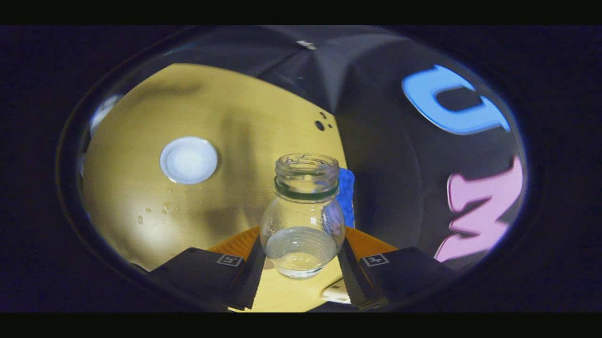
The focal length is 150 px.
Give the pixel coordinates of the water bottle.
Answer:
(302, 220)

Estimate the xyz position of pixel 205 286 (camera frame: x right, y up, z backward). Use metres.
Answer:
(-0.043, -0.055, -0.046)

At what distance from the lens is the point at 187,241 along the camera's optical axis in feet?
0.58

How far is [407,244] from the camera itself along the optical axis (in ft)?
1.07

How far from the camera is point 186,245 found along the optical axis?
0.565 ft

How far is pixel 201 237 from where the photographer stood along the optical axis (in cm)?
19.3

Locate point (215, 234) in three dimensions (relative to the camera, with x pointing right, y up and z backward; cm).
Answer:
(-13.1, -9.2, -20.8)

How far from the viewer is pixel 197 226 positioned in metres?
0.19

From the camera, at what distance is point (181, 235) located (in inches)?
6.80

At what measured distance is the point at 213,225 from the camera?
21.2 cm

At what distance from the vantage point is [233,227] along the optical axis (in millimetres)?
234
